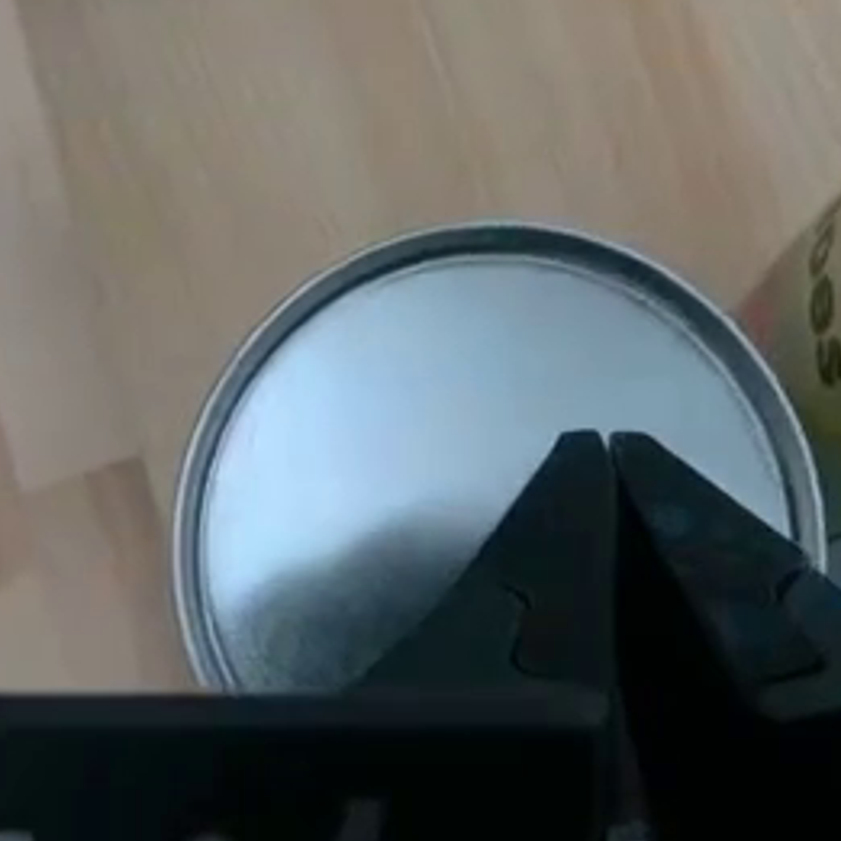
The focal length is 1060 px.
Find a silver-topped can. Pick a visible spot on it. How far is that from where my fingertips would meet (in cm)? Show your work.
Where the fingertips would meet: pixel (619, 474), depth: about 10.9 cm
Silver-topped can: pixel (472, 465), depth: about 11.5 cm
Forward = object depth - fingertip depth = 11.5 - 10.9 = 0.6 cm
Right of the fingertips: about -1.5 cm
Down from the fingertips: about 0.0 cm
Total distance = sqrt(forward^2 + right^2 + down^2) = sqrt(0.6^2 + (-1.5)^2 + 0.0^2) = 1.6 cm
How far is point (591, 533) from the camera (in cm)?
8.1
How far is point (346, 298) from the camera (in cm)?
11.9
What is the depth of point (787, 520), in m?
0.119
